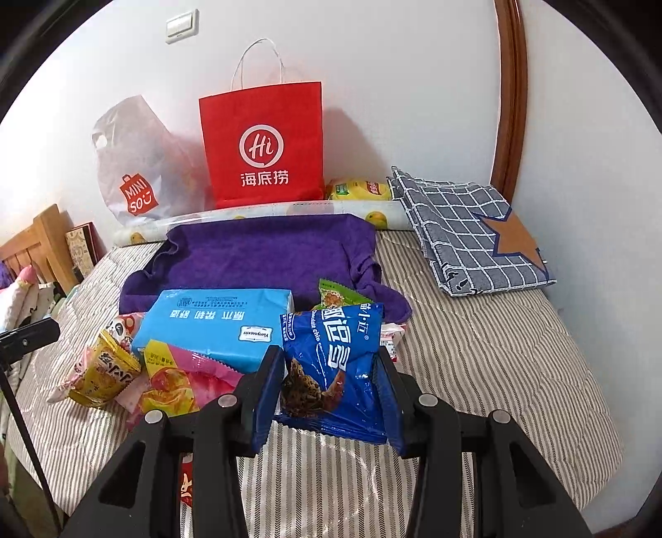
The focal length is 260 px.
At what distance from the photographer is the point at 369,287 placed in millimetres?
275

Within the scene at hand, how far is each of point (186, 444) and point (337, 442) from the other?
0.153m

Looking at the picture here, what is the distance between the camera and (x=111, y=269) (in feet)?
1.251

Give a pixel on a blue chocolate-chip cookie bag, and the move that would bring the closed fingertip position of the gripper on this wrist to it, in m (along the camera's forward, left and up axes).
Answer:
[331,364], offset (-0.028, -0.001, 0.005)

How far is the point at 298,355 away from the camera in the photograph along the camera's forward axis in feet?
0.352

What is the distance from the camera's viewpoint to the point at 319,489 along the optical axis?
15.1cm

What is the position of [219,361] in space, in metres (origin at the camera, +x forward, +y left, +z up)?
(0.182, 0.085, -0.058)

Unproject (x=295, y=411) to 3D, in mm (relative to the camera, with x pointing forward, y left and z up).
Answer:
(101, 14, -54)

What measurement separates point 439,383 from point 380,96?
0.558m

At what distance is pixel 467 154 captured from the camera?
509 mm

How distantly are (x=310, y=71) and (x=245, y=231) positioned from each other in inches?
14.89

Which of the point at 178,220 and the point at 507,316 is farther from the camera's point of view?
the point at 178,220

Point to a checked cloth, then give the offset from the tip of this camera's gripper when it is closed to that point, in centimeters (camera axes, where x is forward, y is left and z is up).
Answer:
[468, 236], offset (25.1, -23.9, 12.4)

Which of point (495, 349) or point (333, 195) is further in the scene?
point (333, 195)

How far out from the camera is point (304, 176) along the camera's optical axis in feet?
1.434

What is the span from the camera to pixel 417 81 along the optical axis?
1.322ft

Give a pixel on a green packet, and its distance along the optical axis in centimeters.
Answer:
(337,294), 24.2 centimeters

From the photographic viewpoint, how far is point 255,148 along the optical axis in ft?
1.315

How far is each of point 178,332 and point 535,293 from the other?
50.2 centimetres
